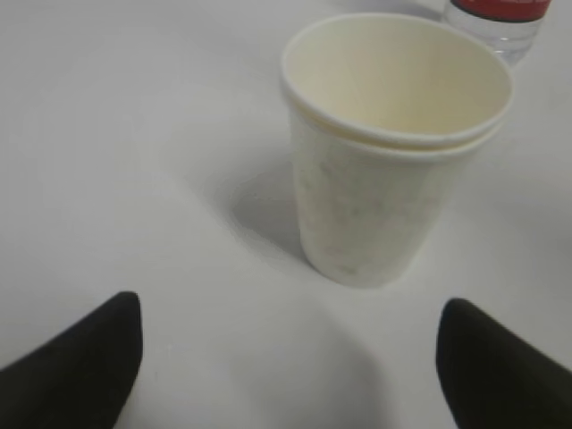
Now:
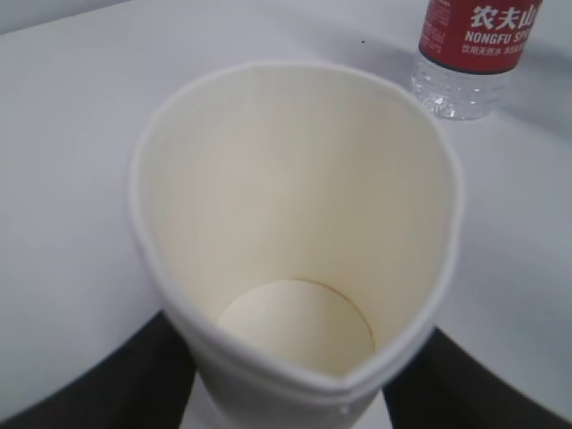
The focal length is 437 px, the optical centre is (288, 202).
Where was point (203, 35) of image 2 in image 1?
out of view
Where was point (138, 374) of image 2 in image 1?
on the gripper
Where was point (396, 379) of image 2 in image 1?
on the gripper
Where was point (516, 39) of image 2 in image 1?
out of view
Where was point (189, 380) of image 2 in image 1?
on the gripper
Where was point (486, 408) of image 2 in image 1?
on the gripper
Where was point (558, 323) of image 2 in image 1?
out of view
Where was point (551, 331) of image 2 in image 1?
out of view
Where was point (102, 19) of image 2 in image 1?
out of view
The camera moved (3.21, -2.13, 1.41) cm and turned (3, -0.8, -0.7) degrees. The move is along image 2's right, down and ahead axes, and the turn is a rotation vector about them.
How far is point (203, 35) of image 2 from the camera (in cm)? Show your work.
In image 1: out of view, so can't triangulate
Estimated depth ≈ 40.3 cm
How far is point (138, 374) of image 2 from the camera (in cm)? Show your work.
In image 1: it moves with the camera, so can't triangulate
Estimated depth ≈ 7.9 cm
